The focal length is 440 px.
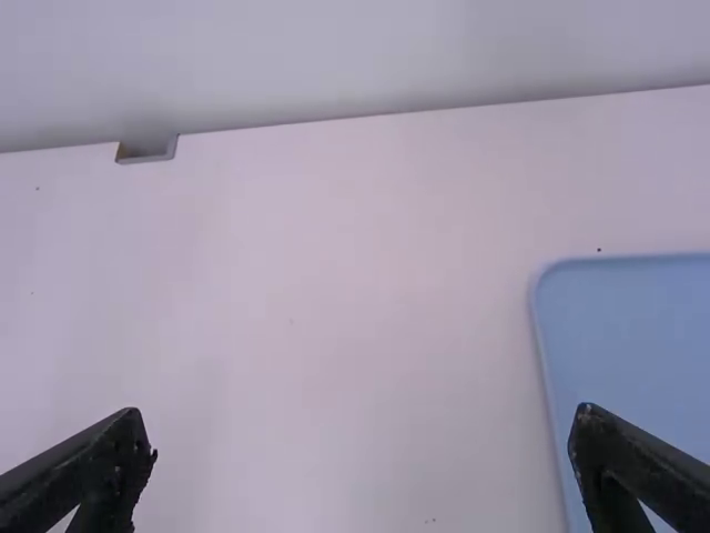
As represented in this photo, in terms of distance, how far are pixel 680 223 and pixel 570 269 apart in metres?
0.10

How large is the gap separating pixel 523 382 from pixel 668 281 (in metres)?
0.14

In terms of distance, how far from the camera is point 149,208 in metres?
0.41

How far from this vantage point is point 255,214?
1.300 ft

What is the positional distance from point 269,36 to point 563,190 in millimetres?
288

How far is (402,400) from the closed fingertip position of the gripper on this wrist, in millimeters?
227

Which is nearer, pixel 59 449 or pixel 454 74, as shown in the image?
pixel 59 449

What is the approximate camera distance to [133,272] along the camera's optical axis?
38.5cm

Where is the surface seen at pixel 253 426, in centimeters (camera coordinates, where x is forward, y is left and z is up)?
(31.6, 7.5, -11.3)

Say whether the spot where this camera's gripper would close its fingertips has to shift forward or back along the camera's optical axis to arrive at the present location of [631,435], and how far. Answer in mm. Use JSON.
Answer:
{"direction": "back", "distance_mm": 20}

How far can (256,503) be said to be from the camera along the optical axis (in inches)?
11.59

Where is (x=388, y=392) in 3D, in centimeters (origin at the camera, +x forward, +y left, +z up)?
(31.6, -2.4, -8.8)

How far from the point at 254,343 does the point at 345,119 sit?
238 mm

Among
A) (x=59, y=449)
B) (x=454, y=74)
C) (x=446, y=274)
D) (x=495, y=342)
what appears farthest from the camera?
(x=454, y=74)

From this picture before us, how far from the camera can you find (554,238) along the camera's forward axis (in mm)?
353

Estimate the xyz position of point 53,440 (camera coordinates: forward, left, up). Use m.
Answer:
(0.329, 0.231, -0.129)

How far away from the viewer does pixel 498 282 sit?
13.47 inches

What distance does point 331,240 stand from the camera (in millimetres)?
376

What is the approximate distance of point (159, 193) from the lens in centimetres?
41.9

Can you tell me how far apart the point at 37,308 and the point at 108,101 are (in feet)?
0.70

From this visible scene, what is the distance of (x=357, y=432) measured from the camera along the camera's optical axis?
0.31 m

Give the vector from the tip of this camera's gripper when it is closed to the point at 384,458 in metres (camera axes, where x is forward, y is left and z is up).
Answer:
(0.203, -0.018, -0.093)

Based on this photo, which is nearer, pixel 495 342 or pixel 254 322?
pixel 495 342

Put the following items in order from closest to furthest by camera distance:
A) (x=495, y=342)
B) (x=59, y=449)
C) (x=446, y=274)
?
(x=59, y=449)
(x=495, y=342)
(x=446, y=274)

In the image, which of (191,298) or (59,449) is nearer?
(59,449)

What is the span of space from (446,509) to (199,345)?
0.22 m

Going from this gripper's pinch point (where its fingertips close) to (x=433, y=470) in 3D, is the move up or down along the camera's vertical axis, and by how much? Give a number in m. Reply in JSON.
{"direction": "down", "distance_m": 0.098}
